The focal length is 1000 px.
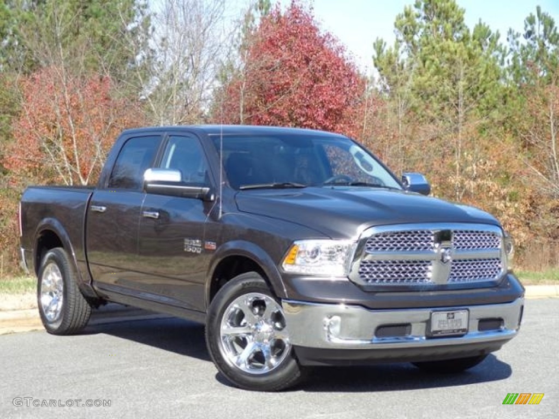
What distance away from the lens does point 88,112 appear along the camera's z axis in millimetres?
20750

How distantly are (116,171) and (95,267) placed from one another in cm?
89

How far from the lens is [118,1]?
2944 centimetres

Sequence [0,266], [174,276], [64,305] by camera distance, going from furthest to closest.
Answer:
1. [0,266]
2. [64,305]
3. [174,276]

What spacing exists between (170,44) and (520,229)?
13.2m

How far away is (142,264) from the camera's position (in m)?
8.31

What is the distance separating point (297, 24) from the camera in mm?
27406

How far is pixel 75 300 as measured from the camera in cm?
950

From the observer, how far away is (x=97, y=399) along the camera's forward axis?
6.83 m

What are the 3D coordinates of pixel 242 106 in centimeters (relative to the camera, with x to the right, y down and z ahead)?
(-81, -224, 2170)

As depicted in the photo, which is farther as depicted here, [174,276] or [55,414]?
[174,276]

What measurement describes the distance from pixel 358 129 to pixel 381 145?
0.72m

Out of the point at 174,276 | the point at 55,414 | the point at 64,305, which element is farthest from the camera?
the point at 64,305

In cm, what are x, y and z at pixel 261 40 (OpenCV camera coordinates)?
(-42, -399, 2364)

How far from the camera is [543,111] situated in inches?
1197

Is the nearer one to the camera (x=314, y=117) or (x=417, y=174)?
(x=417, y=174)

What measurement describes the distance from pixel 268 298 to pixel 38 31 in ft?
62.3

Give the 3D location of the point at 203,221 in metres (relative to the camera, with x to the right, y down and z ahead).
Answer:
(-0.58, 0.09, 7.61)

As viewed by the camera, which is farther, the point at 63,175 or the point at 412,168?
the point at 412,168

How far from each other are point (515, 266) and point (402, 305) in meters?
15.2

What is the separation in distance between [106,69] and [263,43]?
432cm

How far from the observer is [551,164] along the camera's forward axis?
29.7 metres

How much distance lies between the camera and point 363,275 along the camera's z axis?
21.7ft
